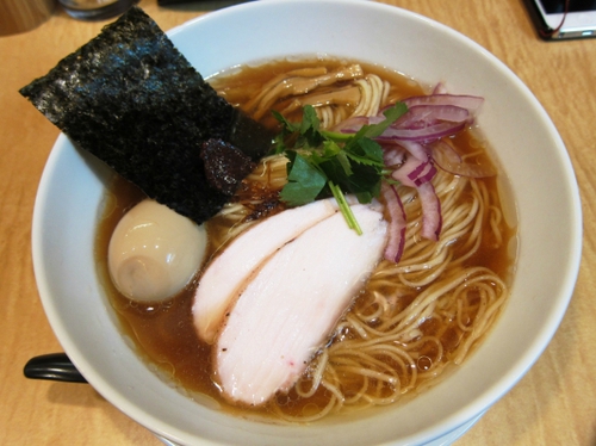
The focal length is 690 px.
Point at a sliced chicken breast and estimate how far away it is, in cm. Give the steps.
Pixel: (296, 305)
Edges: (224, 394), (372, 210)
Span in the image = sqrt((372 - 224)^2 + (394 - 210)^2) = 236 px
Physical span: about 9.4 cm
Depth = focal length * physical span / span in the image = 690 * 9.4 / 236 = 27.5 cm
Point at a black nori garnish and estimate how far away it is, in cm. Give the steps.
Pixel: (144, 112)
Edges: (66, 57), (228, 198)
Span in the image = sqrt((228 - 66)^2 + (198 - 57)^2) = 215 px
Physical span: about 8.7 cm
Depth = focal length * physical span / span in the image = 690 * 8.7 / 215 = 27.9 cm
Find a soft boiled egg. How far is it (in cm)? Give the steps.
Pixel: (154, 252)
Edges: (122, 292), (184, 217)
Span in the image = sqrt((184 - 122)^2 + (292 - 217)^2) = 97 px
Physical span: about 3.9 cm
Depth = focal length * physical span / span in the image = 690 * 3.9 / 97 = 27.7 cm
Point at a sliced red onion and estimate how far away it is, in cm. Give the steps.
Pixel: (422, 132)
Edges: (378, 138), (465, 125)
Span in the image = sqrt((465 - 378)^2 + (138 - 125)^2) = 88 px
Physical span: about 3.9 cm
Depth = focal length * physical span / span in the image = 690 * 3.9 / 88 = 30.6 cm
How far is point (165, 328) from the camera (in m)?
0.28
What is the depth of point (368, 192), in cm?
29.1
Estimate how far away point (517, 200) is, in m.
0.29
